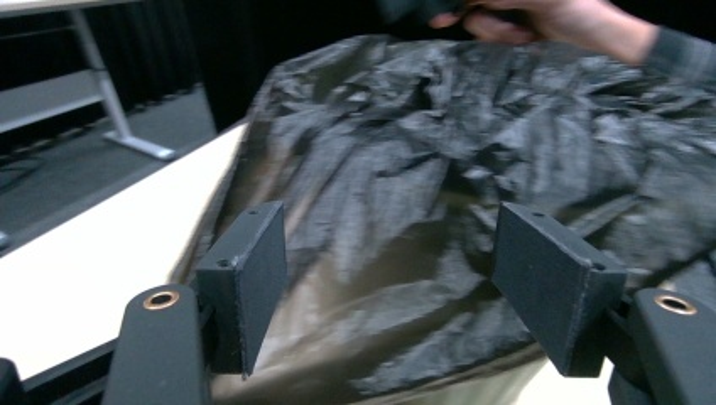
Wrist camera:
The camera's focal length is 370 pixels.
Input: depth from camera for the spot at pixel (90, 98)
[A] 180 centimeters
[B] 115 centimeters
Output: [A]
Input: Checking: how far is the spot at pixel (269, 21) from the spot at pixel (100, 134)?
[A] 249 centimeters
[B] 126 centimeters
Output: [B]
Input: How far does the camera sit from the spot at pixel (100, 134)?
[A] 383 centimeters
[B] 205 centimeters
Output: [B]
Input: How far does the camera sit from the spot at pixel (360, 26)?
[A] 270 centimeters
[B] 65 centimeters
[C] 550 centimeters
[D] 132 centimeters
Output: [D]
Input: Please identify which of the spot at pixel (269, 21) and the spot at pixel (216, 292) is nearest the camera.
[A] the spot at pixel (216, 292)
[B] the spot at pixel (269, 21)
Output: [A]
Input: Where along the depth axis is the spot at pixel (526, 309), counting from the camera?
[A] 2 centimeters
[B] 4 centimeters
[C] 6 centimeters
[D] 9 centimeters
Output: [D]
